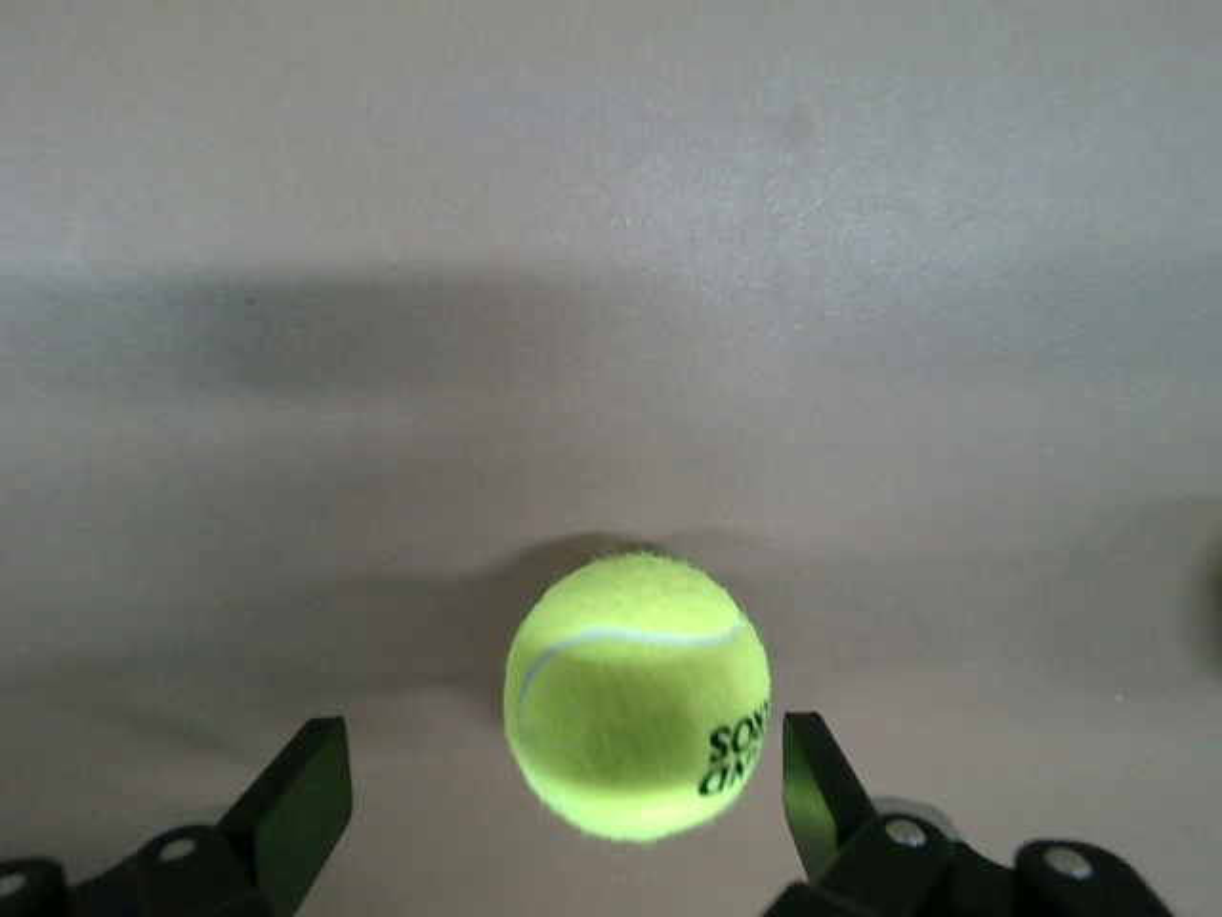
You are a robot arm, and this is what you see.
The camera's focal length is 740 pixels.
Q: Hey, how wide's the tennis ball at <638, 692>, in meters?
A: roughly 0.061 m
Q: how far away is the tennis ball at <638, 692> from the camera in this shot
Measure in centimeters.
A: roughly 15.0 cm
